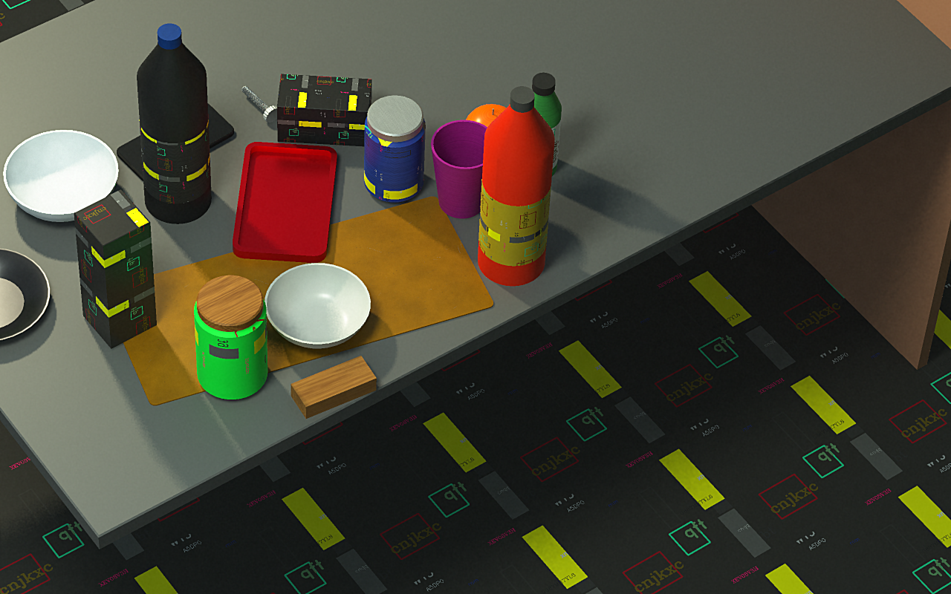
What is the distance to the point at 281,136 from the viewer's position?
428.5 cm

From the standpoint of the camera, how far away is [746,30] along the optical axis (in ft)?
14.639

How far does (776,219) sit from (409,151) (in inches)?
42.37

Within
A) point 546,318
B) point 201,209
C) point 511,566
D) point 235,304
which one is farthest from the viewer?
point 546,318

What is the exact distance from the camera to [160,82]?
157.81 inches

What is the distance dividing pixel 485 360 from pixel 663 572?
46.5 cm

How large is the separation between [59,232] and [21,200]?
65 mm

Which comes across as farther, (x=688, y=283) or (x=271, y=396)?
(x=688, y=283)

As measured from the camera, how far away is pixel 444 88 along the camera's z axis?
4369 mm

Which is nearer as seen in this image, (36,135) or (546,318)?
(36,135)

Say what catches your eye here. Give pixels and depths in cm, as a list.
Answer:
- jar (394, 148): 414.1 cm
- bowl (60, 174): 423.6 cm

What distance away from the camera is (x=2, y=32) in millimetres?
5305

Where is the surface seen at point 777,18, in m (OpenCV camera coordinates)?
(0.422, -0.390, 4.480)

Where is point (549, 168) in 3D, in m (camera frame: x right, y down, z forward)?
(0.092, -0.160, 4.007)

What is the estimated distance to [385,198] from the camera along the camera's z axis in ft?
13.835

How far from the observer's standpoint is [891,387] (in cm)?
488.5

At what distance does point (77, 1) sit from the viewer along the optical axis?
5357mm

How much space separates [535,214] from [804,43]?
0.606 metres
